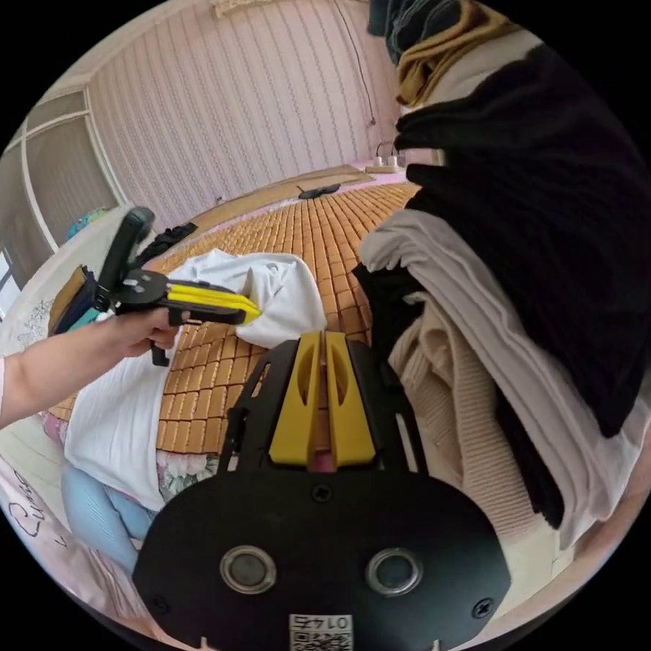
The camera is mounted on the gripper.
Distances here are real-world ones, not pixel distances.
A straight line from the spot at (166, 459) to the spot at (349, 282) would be 15.6 inches long.
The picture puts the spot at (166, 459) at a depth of 7.7 inches.
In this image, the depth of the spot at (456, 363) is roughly 3.8 inches.
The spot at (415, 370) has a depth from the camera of 4.5 inches.
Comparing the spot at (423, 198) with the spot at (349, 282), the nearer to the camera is the spot at (423, 198).
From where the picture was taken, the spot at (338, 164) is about 61.5 inches away.
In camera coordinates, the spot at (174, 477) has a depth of 7.0 inches.
